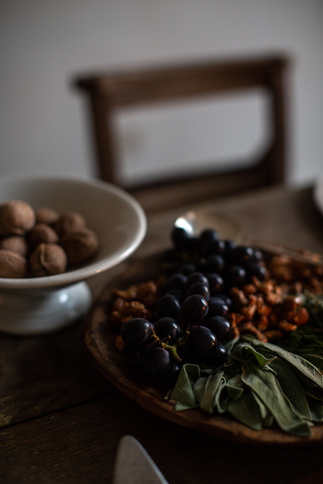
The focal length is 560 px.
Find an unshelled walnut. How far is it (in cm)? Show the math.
Location: (79, 246)
Opposite edges: (67, 257), (94, 233)
Size in the image = sqrt((94 - 67)**2 + (257 - 233)**2) = 36 px
Actual size ~ 3.2 cm
Depth = focal length * actual size / size in the image = 560 * 3.2 / 36 = 49.8 cm
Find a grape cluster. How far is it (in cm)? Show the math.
Location: (192, 305)
Opposite edges: (148, 379), (230, 241)
Size in the image = sqrt((230 - 148)**2 + (379 - 241)**2) = 161 px
Actual size ~ 12.1 cm
Depth = focal length * actual size / size in the image = 560 * 12.1 / 161 = 42.1 cm
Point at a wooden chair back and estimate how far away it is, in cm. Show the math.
Location: (182, 89)
Opposite edges: (92, 120), (284, 128)
Size in the image = sqrt((284 - 92)**2 + (128 - 120)**2) = 192 px
Actual size ~ 38.2 cm
Depth = focal length * actual size / size in the image = 560 * 38.2 / 192 = 111.4 cm
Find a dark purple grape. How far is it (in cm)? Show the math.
Location: (136, 331)
Opposite edges: (122, 339), (150, 324)
Size in the image = sqrt((150 - 122)**2 + (339 - 324)**2) = 32 px
Actual size ~ 2.2 cm
Depth = focal length * actual size / size in the image = 560 * 2.2 / 32 = 38.5 cm
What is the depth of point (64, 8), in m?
1.27
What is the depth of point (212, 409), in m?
0.37
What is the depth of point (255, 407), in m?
0.37
